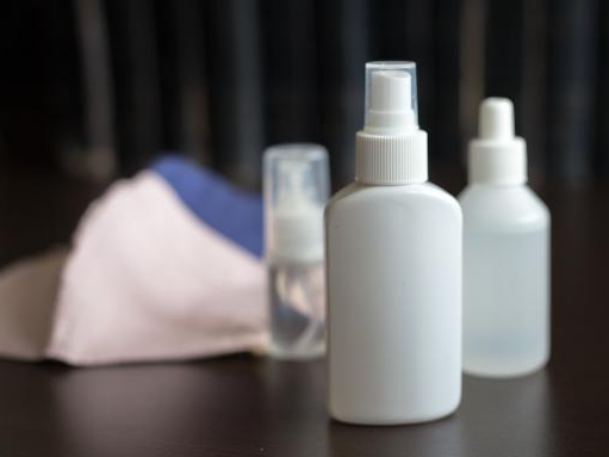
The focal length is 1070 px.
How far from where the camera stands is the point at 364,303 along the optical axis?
507 millimetres

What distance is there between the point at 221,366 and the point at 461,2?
74cm

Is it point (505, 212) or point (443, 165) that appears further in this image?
point (443, 165)

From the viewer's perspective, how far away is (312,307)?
0.63 meters

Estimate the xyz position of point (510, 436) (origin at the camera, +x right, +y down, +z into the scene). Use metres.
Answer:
(0.10, 0.10, 0.51)

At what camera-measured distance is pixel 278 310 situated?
2.07 feet

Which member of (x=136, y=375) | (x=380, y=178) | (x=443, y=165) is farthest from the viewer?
(x=443, y=165)

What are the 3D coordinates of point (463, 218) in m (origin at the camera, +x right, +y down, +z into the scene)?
(0.08, 0.00, 0.56)

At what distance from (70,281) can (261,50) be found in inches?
28.7

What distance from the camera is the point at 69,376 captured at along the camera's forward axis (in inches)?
24.1

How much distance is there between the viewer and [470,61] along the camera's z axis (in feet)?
4.12

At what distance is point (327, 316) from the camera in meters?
0.52

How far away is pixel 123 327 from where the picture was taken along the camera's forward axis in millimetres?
651

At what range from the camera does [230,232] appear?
813mm

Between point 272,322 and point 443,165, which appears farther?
point 443,165

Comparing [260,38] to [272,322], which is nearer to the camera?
[272,322]

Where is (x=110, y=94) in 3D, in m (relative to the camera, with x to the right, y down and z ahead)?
(-0.26, -0.18, 1.42)

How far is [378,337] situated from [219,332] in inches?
6.5

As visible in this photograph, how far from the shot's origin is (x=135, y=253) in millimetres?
715

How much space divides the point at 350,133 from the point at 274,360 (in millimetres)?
713

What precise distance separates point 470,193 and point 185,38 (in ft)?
2.76

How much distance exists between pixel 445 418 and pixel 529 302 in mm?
88

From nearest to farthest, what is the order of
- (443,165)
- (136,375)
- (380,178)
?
1. (380,178)
2. (136,375)
3. (443,165)
